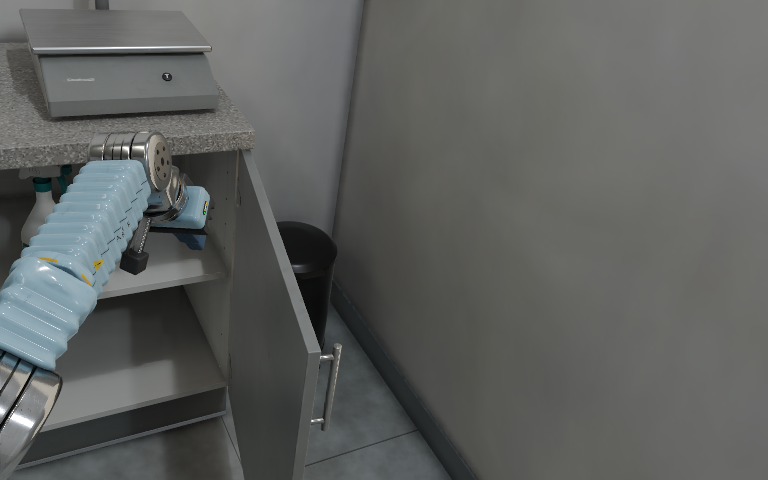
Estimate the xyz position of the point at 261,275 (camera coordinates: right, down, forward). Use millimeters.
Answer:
(-209, 61, 1177)

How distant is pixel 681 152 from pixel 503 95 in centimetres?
43.3

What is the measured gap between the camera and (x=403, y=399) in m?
1.942

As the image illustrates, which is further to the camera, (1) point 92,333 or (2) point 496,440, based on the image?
(1) point 92,333

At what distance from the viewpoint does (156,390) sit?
164.9cm

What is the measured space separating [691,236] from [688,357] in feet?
0.641

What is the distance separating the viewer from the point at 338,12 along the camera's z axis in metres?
1.817

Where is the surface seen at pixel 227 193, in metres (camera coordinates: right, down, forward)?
(-0.333, -0.099, 1.466)

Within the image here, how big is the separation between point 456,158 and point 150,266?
72.1 cm

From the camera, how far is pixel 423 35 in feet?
5.288

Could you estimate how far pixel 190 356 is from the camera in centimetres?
176.0

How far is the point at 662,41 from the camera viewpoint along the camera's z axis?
3.449 ft

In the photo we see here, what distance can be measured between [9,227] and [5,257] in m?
0.117

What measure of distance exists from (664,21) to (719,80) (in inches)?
5.24

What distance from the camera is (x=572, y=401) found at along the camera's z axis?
1344mm

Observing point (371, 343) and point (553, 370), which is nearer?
point (553, 370)

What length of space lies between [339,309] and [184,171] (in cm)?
71.8

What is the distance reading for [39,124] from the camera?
119.1 centimetres

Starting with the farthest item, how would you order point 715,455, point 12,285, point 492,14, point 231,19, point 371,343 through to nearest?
point 371,343 > point 231,19 > point 492,14 > point 715,455 > point 12,285

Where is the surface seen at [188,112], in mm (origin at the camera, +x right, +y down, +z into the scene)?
(-376, -245, 1325)

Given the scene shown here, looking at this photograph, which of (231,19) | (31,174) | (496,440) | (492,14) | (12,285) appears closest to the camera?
(12,285)

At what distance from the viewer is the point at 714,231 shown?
3.347 feet

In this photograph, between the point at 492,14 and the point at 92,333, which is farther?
the point at 92,333
